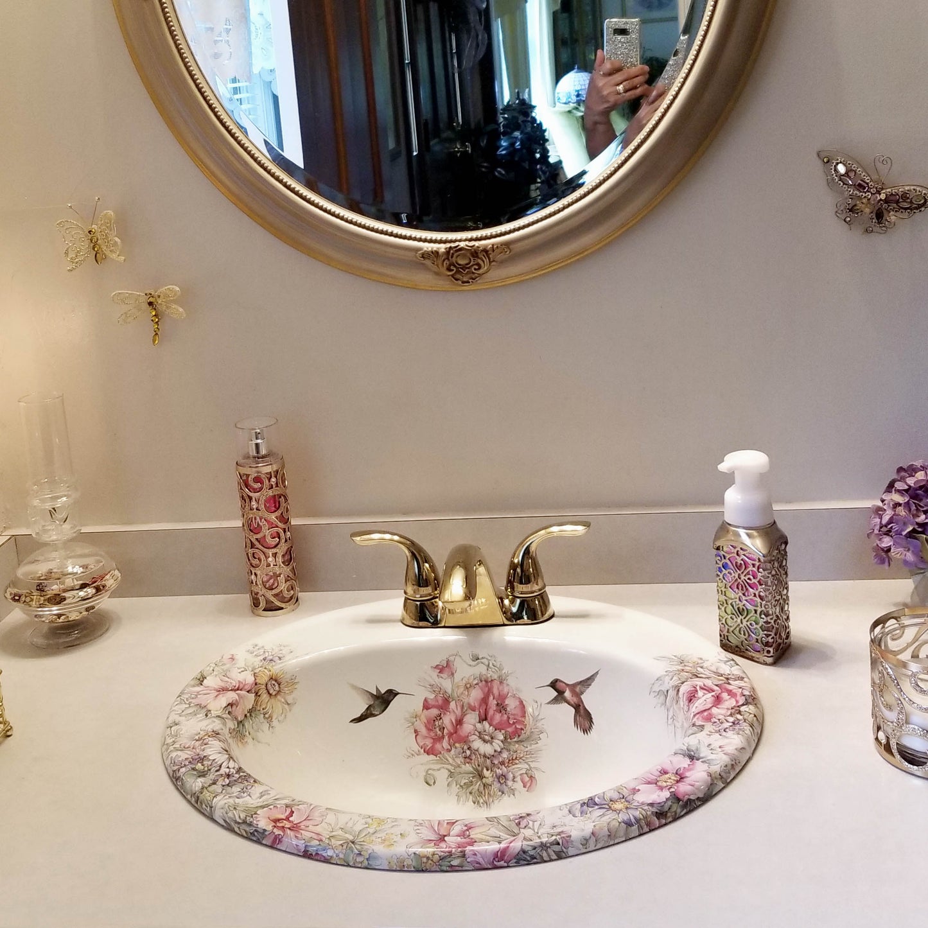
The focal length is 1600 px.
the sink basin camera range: 144cm
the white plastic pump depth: 138cm
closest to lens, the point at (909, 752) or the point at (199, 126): the point at (909, 752)
